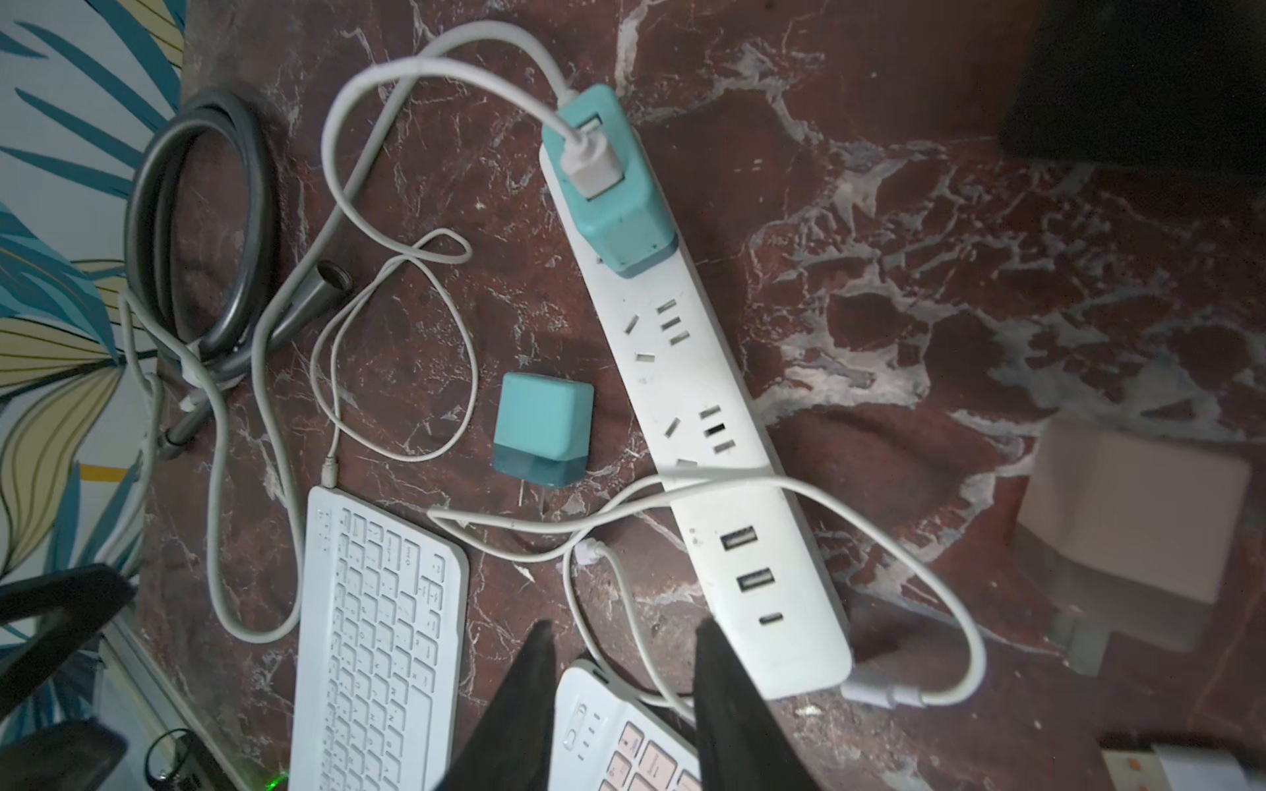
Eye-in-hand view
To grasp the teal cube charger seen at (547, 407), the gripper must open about 1.8 in.
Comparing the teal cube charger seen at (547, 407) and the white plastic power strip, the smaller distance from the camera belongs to the white plastic power strip.
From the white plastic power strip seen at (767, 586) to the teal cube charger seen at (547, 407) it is 4.3 in.
